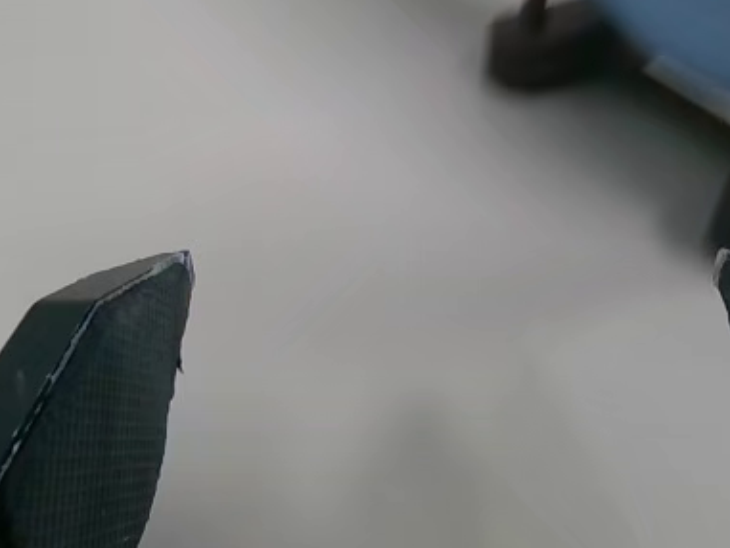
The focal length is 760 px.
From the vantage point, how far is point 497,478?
131 millimetres

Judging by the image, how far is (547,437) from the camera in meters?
0.137

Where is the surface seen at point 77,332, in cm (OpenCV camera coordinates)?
(-2.7, 0.5, 7.2)

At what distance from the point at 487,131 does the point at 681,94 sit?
0.194 feet

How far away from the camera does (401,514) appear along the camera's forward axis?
12.3 cm

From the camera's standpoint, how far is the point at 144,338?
0.283ft

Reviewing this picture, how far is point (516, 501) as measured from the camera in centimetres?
12.7

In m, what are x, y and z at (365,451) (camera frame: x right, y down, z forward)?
(0.000, 0.030, 0.131)

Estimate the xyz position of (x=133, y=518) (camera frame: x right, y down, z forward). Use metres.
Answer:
(-0.024, 0.025, 0.081)

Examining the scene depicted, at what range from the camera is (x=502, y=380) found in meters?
0.146

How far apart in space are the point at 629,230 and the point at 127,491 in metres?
0.140

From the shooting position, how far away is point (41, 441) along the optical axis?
0.065 meters

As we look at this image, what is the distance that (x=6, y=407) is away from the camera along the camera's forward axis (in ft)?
0.213

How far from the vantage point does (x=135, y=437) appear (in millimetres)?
83
